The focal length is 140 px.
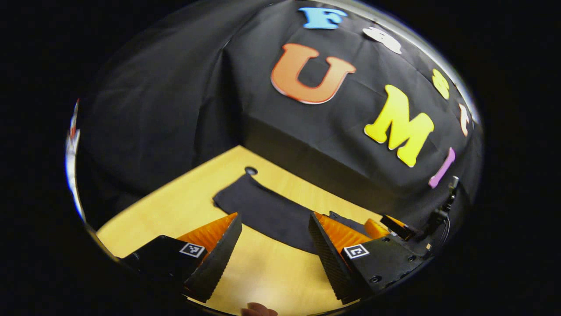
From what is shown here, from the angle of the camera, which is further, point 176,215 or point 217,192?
point 217,192

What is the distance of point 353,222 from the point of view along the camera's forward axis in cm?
47.3

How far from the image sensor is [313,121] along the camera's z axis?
0.52 metres

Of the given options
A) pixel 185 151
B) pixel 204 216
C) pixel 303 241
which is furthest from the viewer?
pixel 185 151

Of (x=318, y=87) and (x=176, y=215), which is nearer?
(x=176, y=215)

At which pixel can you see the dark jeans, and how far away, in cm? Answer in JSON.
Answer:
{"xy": [263, 210], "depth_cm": 35.8}

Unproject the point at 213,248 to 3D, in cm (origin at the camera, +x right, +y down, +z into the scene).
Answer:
(-4.7, 7.1, 7.3)

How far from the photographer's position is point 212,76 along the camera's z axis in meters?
0.48

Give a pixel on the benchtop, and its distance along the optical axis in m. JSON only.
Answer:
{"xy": [250, 170], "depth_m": 0.525}

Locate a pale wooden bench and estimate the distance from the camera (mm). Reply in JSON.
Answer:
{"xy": [175, 210], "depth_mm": 232}

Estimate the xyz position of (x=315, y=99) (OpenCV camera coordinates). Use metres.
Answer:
(0.140, -0.270, 0.487)

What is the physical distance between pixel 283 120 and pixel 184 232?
20.66 inches

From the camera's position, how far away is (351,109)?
0.47 metres

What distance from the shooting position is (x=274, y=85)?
49.9 centimetres

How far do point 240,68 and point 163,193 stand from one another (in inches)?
23.56

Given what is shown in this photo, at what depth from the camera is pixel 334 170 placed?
22.24 inches

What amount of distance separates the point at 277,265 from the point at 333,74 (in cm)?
71.6

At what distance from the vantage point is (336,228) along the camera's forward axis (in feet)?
0.34

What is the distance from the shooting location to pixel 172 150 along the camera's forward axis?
21.51 inches

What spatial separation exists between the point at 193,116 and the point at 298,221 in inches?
25.86
